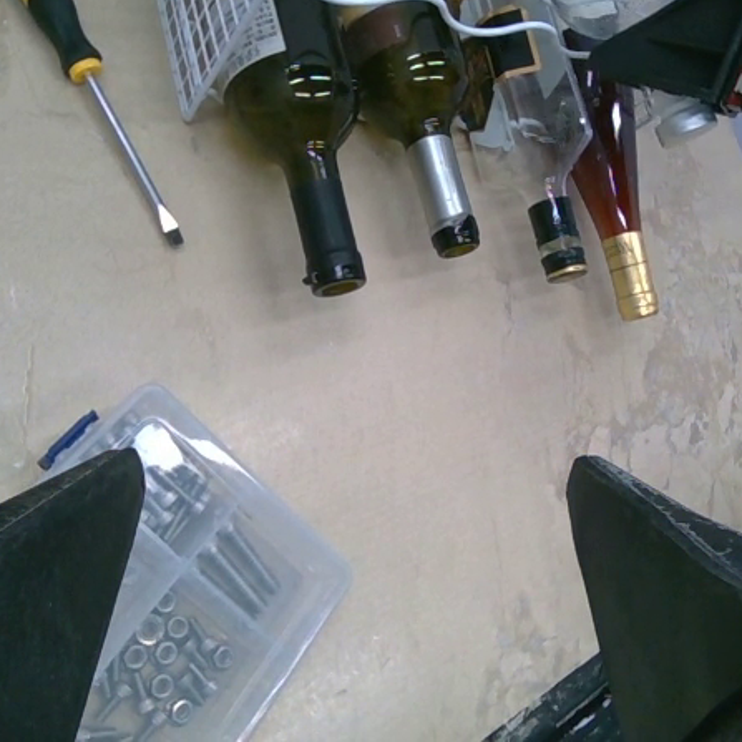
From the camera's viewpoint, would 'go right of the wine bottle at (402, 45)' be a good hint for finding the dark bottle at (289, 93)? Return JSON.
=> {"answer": "no"}
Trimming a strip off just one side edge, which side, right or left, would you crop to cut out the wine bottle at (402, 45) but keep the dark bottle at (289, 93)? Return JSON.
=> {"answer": "right"}
